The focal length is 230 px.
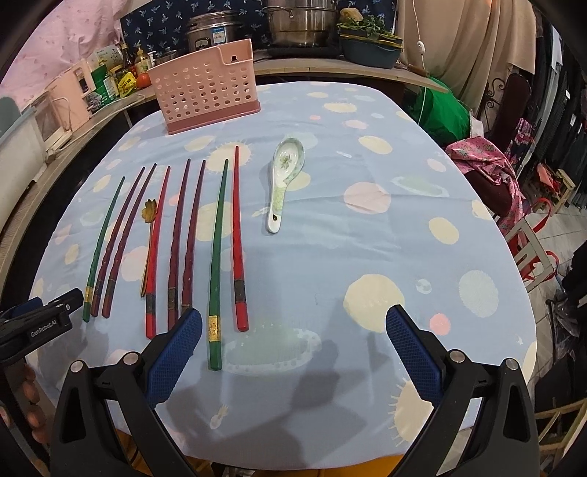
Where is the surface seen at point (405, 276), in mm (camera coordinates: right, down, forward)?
(87, 23, 164)

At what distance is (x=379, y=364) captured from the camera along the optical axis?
0.425 feet

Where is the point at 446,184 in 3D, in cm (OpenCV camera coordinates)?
(18.5, -7.6, 22.6)

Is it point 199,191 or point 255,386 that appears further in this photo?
point 199,191

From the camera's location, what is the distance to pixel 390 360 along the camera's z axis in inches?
5.10

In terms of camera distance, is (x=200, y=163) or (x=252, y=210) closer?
(x=252, y=210)

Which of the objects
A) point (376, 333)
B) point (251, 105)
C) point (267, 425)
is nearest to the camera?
point (267, 425)

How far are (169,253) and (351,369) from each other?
18.0 centimetres

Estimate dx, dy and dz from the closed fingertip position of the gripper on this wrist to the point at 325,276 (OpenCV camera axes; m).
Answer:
(0.022, -0.014, 0.039)

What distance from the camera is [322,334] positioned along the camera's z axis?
0.145 metres

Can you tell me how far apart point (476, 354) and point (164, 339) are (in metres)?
0.205

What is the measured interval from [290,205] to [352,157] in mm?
106

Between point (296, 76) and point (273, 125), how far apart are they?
38.3 centimetres

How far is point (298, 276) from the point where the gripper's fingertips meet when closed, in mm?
43

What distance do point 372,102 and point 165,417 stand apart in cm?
55.6

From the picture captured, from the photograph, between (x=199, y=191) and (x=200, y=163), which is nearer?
(x=199, y=191)

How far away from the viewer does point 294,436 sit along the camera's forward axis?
106 mm

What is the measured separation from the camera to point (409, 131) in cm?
30.3

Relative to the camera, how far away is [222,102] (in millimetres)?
321

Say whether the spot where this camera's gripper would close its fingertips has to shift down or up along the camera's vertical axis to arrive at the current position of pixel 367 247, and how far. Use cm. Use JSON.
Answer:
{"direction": "up", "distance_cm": 3.6}

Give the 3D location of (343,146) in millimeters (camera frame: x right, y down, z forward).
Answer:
(62, -128, 266)

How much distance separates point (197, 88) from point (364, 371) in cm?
43.4

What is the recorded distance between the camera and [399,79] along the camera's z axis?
1.656 feet

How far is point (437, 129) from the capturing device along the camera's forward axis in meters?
0.697

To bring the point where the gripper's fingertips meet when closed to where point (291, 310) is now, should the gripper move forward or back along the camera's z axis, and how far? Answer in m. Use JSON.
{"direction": "forward", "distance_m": 0.026}

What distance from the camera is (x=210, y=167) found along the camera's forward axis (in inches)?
10.22

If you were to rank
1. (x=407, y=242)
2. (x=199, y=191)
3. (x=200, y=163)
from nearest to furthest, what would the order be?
(x=407, y=242) < (x=199, y=191) < (x=200, y=163)
